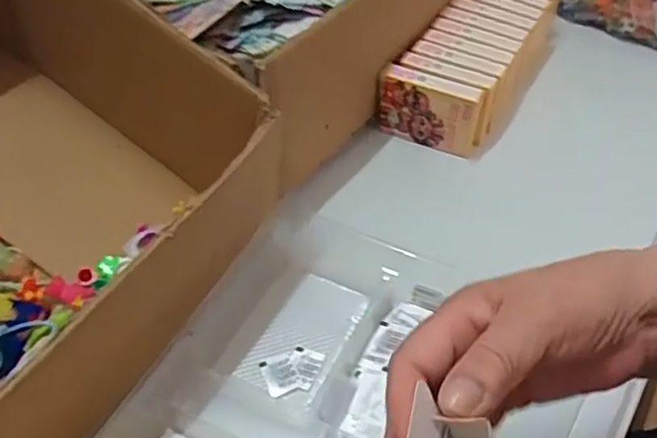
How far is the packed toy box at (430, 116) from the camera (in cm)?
58.3
